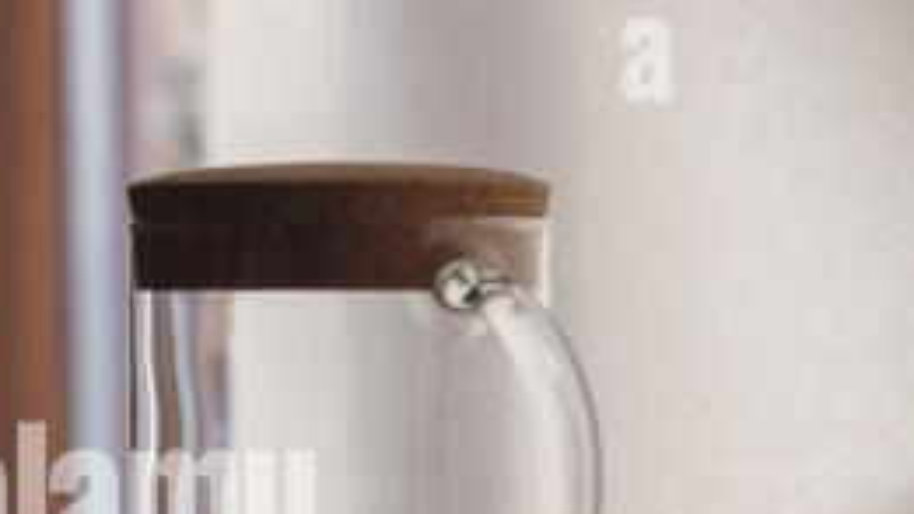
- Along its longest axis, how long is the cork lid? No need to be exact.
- Along its longest axis, the cork lid measures 112 mm.
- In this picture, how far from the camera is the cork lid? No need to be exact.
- The depth of the cork lid is 1159 mm.
